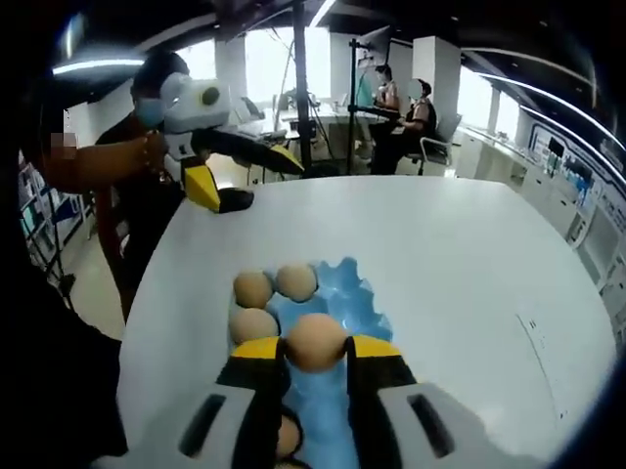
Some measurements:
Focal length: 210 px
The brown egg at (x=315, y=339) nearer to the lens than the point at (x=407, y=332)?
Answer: Yes.
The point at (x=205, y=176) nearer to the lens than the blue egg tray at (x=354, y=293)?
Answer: Yes.
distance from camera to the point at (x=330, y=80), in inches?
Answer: Around 124.7 in.
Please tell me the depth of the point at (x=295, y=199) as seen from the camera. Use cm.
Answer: Around 41.3 cm.
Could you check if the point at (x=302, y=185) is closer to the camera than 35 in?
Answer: Yes.
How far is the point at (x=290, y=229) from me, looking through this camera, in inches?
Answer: Around 13.3 in.
